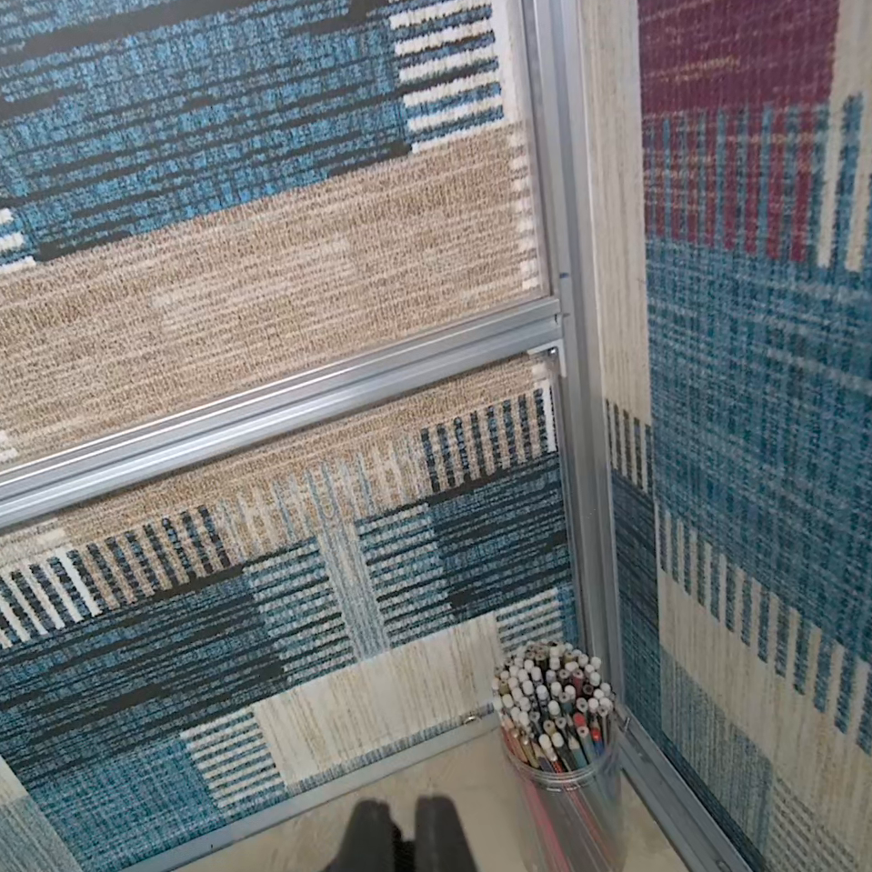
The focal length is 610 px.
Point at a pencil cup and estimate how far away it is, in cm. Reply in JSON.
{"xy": [567, 809], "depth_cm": 44.0}
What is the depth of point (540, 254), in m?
0.472
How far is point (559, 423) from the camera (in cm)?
53.7
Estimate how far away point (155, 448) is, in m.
0.434
